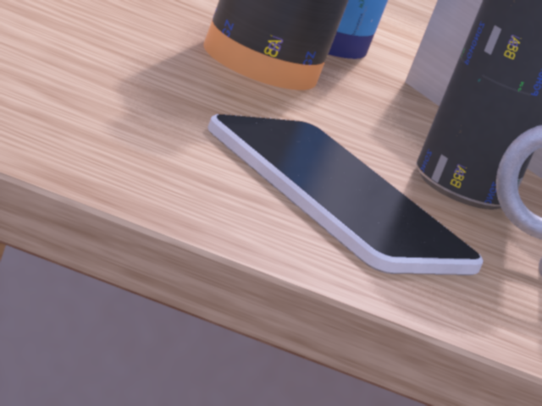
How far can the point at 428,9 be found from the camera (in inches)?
52.94

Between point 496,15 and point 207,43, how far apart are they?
0.183 m

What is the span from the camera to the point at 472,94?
3.214ft

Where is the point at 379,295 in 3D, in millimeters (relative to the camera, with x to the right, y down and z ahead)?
(46, 40, 848)

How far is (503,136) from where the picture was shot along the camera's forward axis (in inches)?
38.61

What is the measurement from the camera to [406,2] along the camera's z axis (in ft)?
4.407

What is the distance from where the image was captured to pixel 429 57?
3.768 ft

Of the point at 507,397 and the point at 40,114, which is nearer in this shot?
the point at 507,397

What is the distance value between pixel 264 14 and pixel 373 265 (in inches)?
8.92

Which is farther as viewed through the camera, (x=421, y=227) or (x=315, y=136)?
(x=315, y=136)

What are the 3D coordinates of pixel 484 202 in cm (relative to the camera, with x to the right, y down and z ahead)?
(10.7, 0.0, 99.5)

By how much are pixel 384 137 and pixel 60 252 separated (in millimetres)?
271

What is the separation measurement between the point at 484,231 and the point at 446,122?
0.060 meters

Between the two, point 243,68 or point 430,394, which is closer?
point 430,394

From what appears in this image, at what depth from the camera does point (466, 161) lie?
98.7cm

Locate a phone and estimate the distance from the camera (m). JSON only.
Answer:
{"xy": [345, 196], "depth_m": 0.921}

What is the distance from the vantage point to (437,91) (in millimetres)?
1143

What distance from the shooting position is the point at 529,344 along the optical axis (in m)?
0.857
